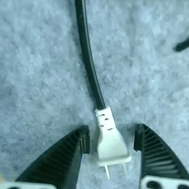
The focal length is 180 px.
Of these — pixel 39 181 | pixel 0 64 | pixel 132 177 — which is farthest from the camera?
pixel 132 177

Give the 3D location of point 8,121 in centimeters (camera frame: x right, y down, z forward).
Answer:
(-5.4, 1.7, 11.6)

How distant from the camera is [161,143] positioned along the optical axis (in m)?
0.097

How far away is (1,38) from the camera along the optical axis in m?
0.096

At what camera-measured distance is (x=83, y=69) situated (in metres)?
0.102

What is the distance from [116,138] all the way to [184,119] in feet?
0.152

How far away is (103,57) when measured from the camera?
0.326 ft

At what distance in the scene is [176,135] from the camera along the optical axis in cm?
12.0

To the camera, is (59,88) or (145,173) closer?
(145,173)

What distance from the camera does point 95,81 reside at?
0.102 meters

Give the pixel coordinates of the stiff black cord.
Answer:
(87, 59)

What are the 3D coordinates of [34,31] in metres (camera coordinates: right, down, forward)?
(-0.031, -0.033, 0.094)

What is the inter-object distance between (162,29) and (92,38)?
0.123 feet

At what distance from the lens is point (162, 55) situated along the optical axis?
0.322 ft

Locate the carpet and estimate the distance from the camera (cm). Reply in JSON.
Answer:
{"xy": [20, 79], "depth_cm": 10.5}

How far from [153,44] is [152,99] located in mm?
33

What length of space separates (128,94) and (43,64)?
0.052 meters

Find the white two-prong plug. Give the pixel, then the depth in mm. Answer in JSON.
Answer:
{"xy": [109, 144], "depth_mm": 120}

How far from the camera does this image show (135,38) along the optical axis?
9.5cm
